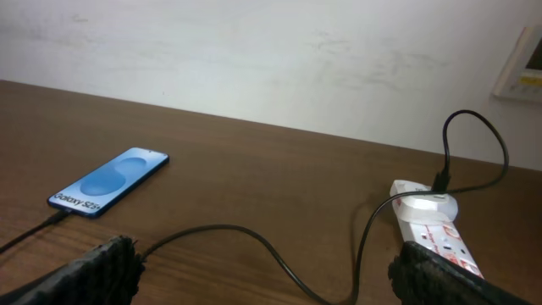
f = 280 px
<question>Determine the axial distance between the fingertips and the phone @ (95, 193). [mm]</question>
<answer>229 millimeters.</answer>
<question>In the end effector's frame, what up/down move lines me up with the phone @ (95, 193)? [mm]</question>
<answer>Down 126 millimeters.</answer>
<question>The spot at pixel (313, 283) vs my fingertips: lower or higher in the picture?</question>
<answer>Lower.</answer>
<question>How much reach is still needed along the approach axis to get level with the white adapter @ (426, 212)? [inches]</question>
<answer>8.2 inches.</answer>
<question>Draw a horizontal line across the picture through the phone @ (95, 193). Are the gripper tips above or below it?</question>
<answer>Below.</answer>
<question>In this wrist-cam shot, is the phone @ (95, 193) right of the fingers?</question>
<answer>No.</answer>
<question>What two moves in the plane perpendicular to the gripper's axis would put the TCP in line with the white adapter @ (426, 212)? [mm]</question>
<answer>Right 195 millimeters and down 138 millimeters.</answer>
